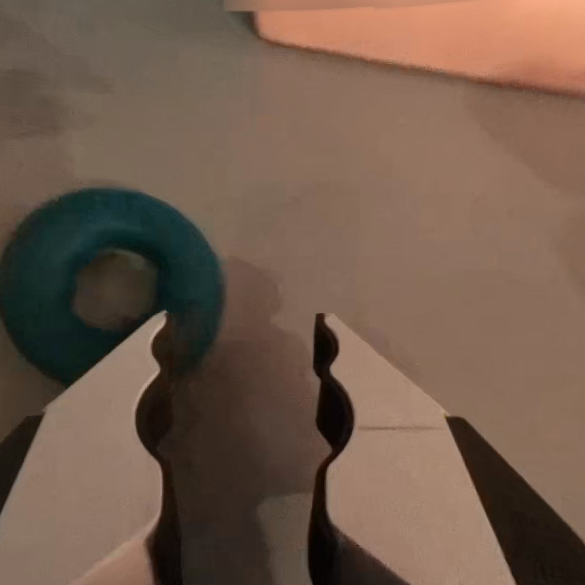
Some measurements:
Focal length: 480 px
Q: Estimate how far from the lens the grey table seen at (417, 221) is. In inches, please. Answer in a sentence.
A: Looking through the camera, the grey table seen at (417, 221) is about 8.1 inches away.
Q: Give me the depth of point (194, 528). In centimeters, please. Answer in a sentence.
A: The camera sees point (194, 528) at a depth of 14.4 centimeters.
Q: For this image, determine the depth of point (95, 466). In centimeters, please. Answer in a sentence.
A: From where the picture was taken, point (95, 466) is about 7.6 centimeters away.
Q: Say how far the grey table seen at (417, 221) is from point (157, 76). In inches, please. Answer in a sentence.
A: The estimated distance from point (157, 76) to the grey table seen at (417, 221) is 5.7 inches.
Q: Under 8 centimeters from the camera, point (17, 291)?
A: no
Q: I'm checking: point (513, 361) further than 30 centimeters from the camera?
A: no
